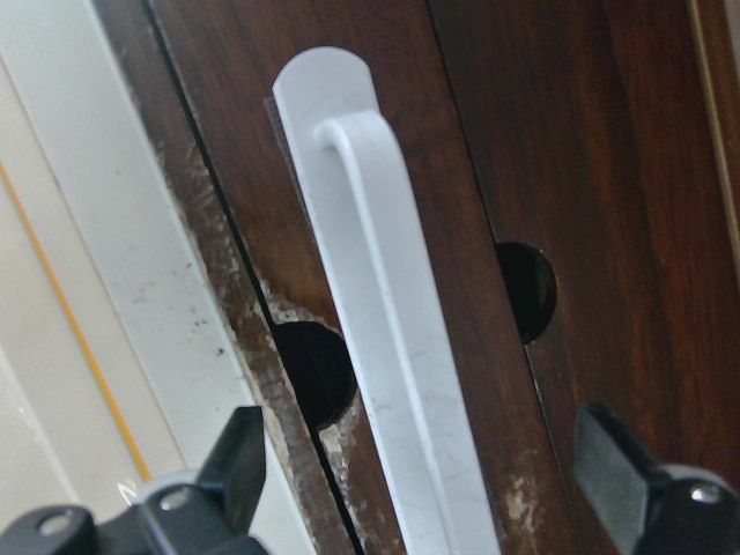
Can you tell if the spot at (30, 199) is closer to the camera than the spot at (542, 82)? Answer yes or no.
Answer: Yes
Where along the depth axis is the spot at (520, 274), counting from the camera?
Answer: 19.2 centimetres
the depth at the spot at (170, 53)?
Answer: 15.5 centimetres
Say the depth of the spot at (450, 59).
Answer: 17.4 centimetres
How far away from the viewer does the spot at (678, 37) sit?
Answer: 19.4 centimetres
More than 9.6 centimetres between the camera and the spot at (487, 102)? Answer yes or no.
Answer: Yes
